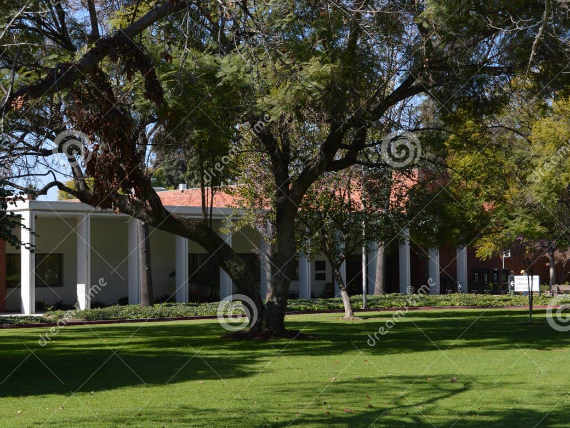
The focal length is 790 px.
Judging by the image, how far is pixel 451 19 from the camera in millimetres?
15567

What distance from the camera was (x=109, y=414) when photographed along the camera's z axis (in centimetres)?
1042

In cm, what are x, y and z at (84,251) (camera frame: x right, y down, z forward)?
(-864, 163, 3462)

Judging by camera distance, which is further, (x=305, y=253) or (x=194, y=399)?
(x=305, y=253)

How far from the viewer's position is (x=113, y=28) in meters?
13.5

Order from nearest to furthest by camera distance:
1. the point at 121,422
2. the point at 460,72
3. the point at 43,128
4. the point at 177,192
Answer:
1. the point at 121,422
2. the point at 43,128
3. the point at 460,72
4. the point at 177,192

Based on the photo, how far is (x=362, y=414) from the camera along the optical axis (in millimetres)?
10180

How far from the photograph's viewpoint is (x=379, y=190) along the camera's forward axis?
84.8 ft

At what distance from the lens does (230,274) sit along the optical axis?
71.0 feet

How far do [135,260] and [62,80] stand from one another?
2974cm

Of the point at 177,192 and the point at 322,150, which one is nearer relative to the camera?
the point at 322,150

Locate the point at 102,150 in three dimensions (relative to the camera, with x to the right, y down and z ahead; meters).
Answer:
(-1.88, -0.66, 8.36)

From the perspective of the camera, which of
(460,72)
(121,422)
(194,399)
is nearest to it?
(121,422)

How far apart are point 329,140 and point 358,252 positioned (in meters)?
19.9

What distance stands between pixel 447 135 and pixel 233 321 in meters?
10.1

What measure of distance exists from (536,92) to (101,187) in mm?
12349

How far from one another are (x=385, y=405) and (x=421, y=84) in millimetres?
8935

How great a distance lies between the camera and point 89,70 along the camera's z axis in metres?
8.24

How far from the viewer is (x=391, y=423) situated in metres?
9.51

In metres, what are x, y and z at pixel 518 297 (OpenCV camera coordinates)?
(12.43, 4.41, 41.67)

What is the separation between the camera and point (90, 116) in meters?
8.62

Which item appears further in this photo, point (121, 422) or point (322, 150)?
point (322, 150)

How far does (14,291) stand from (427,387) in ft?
90.5
